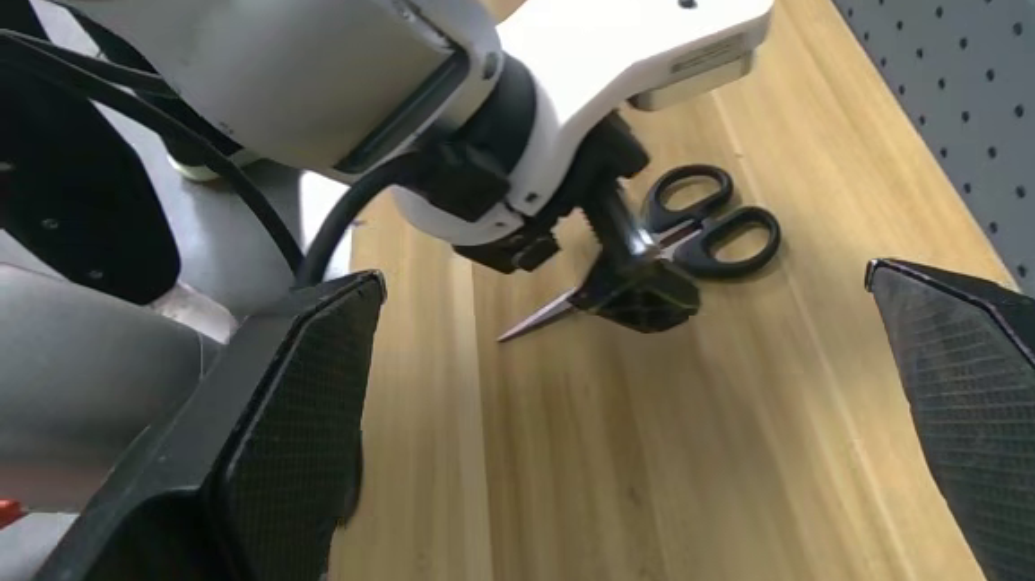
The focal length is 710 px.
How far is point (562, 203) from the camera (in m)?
0.212
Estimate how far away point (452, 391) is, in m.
0.276
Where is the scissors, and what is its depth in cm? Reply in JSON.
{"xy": [687, 234], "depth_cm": 31.9}
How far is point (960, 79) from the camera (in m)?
0.321
